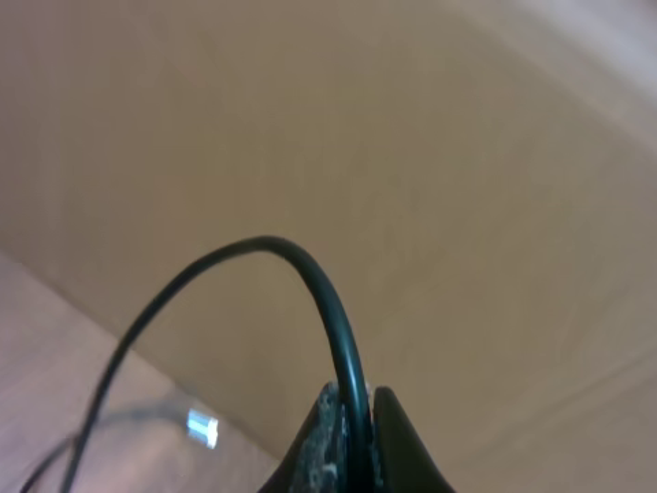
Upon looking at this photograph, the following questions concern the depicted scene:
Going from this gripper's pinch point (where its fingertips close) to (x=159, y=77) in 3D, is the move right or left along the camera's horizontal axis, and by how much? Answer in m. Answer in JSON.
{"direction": "left", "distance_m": 0.106}

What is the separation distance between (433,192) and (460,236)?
28 millimetres

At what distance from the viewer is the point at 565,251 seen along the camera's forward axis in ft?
0.68

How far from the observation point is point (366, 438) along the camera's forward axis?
0.07 m

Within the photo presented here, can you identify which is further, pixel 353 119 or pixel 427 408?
pixel 427 408

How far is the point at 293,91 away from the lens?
0.23m

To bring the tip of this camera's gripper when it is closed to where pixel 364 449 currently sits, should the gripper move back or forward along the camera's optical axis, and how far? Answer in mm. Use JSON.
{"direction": "back", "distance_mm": 24}

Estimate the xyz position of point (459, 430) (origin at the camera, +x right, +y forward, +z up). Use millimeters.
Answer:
(95, 313, -133)

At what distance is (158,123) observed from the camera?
28.6 centimetres

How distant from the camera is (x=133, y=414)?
40.3 cm

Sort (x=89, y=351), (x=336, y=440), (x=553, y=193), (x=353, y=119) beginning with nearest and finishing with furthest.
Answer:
(x=336, y=440)
(x=553, y=193)
(x=353, y=119)
(x=89, y=351)

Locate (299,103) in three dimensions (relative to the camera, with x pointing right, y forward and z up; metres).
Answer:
(-0.015, 0.232, 0.074)

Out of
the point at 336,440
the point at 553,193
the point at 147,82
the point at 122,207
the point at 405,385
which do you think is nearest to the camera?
the point at 336,440

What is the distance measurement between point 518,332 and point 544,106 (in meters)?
0.13

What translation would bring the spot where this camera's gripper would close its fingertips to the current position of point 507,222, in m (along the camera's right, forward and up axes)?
(0.081, 0.120, 0.046)

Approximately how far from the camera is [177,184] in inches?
12.11

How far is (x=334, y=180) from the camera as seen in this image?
0.25 metres

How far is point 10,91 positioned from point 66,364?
0.746 feet

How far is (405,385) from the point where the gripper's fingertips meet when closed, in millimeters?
230

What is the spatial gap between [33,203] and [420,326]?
0.34 metres

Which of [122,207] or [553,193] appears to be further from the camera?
[122,207]

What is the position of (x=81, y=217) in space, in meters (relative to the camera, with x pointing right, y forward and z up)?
(-0.200, 0.380, 0.024)

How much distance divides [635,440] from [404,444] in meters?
0.27

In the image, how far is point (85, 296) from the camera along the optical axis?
0.44 metres

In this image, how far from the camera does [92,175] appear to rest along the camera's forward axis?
0.34 metres

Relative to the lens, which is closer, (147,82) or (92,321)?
(147,82)

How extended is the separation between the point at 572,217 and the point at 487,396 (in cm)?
14.0
